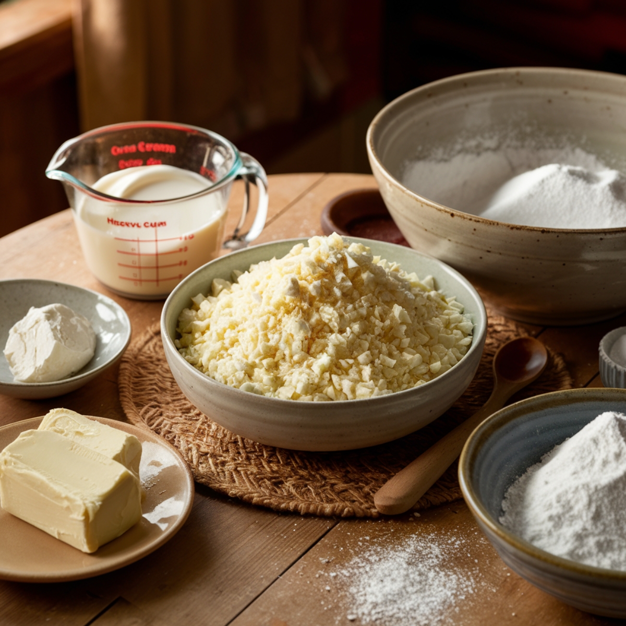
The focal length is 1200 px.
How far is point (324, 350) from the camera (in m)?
0.73
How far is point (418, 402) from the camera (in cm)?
70.8
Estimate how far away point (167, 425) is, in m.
0.77
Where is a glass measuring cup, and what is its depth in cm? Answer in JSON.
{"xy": [160, 223], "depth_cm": 88.2}
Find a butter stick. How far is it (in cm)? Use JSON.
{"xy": [95, 436], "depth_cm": 68.0}
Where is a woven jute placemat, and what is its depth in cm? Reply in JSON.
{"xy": [300, 469], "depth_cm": 73.3}
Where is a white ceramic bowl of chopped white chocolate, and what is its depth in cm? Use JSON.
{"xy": [323, 341], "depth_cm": 72.6}
